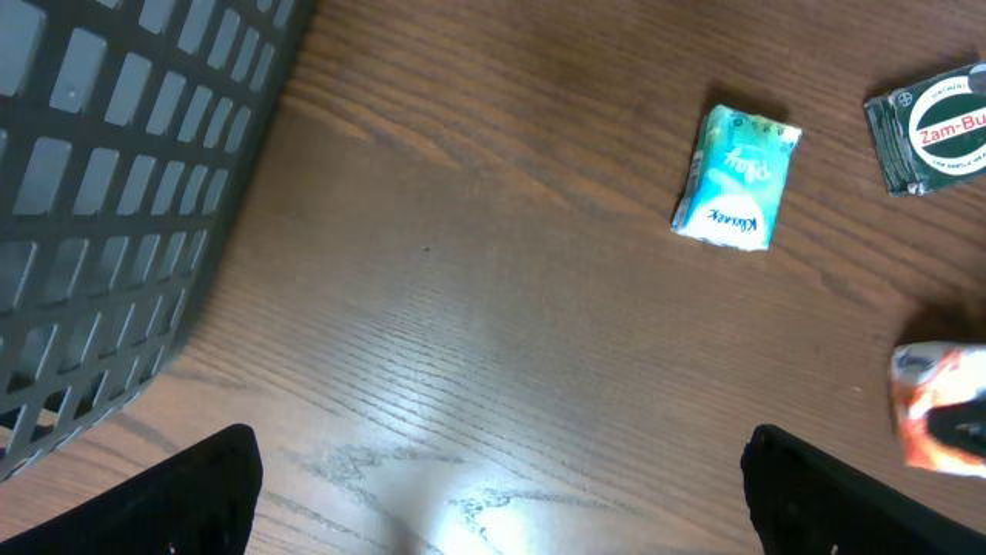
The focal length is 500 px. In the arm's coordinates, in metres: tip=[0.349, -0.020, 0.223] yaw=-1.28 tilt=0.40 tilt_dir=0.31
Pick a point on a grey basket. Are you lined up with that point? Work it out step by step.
Grey basket: pixel (142, 82)
Spot straight below the gripper: (499, 309)
Error right in the image: about -0.131 m
Error up in the image: about 0.100 m
Image right, in the arm's axes = (cos(yaw), sin(yaw)) = (cos(-1.28), sin(-1.28)) = (0.287, -0.958)
Image up, in the arm's axes = (-sin(yaw), cos(yaw)) = (0.958, 0.287)
Move = error right * image right + error up * image up = -0.131 * (0.287, -0.958) + 0.100 * (0.958, 0.287) = (0.058, 0.154) m
Goal = tip + move = (0.349, -0.020) + (0.058, 0.154) = (0.407, 0.134) m
Distance to move = sqrt(0.058^2 + 0.154^2) = 0.165 m
Lined up (within 0.02 m)? 0.165 >= 0.02, so no
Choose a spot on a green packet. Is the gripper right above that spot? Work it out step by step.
Green packet: pixel (926, 117)
Spot straight below the gripper: (499, 309)
Error right in the image: about 0.245 m
Error up in the image: about 0.119 m
Image right, in the arm's axes = (cos(yaw), sin(yaw)) = (cos(-1.28), sin(-1.28)) = (0.287, -0.958)
Image up, in the arm's axes = (-sin(yaw), cos(yaw)) = (0.958, 0.287)
Move = error right * image right + error up * image up = 0.245 * (0.287, -0.958) + 0.119 * (0.958, 0.287) = (0.184, -0.201) m
Goal = tip + move = (0.349, -0.020) + (0.184, -0.201) = (0.533, -0.221) m
Distance to move = sqrt(0.184^2 + (-0.201)^2) = 0.273 m
Lined up (within 0.02 m)? 0.273 >= 0.02, so no
